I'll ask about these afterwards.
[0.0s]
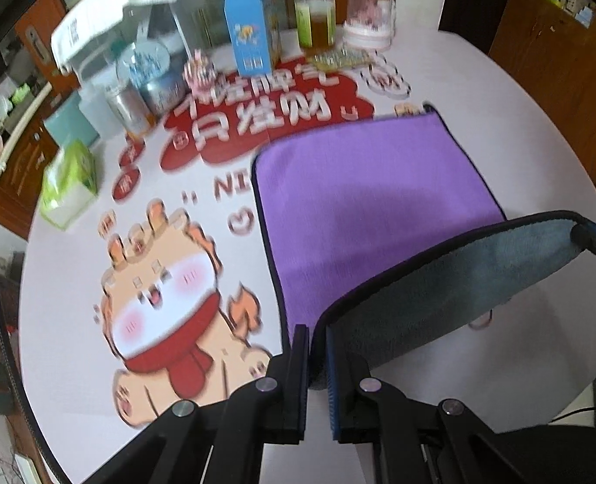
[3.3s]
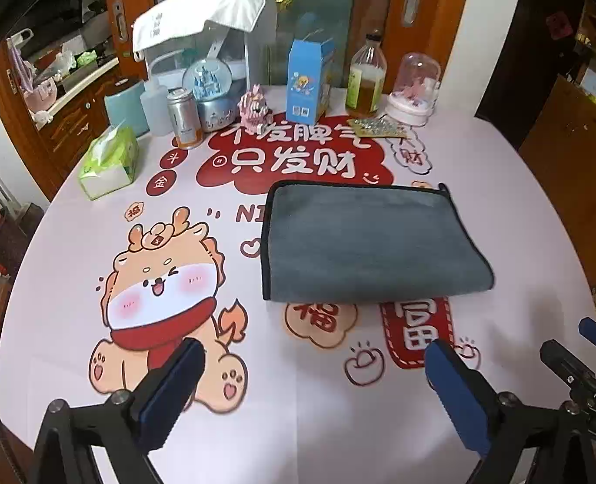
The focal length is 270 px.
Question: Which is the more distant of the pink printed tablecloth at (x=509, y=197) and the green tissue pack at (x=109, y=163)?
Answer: the pink printed tablecloth

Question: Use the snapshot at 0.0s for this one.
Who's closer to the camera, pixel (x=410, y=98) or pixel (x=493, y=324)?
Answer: pixel (x=493, y=324)

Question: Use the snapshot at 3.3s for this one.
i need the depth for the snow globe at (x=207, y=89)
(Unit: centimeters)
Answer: 43.3 cm

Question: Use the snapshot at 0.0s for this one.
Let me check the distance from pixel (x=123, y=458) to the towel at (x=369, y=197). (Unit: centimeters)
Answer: 29.4 cm

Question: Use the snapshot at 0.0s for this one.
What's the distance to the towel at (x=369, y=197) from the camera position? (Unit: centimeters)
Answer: 28.6 cm

